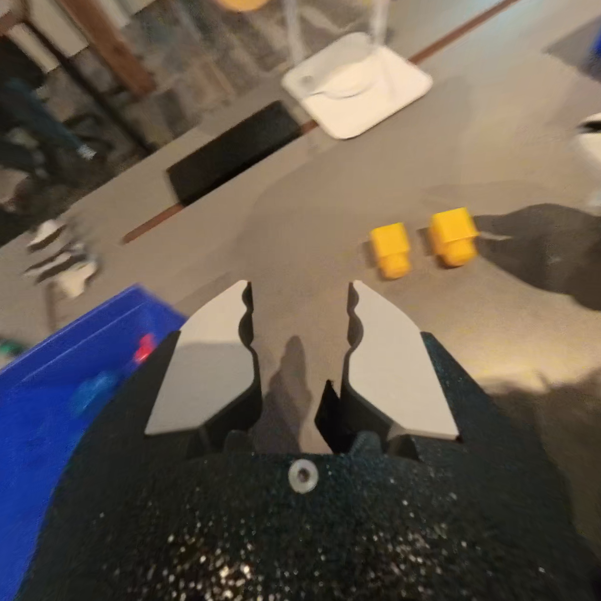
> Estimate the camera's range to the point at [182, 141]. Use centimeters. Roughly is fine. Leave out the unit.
49
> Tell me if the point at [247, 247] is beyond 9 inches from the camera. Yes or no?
yes
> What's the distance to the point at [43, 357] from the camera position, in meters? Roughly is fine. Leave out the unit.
0.28
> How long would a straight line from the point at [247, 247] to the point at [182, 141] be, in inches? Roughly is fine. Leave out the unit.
12
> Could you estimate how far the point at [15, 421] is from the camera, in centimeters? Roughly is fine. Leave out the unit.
28
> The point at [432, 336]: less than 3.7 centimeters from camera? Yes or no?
no
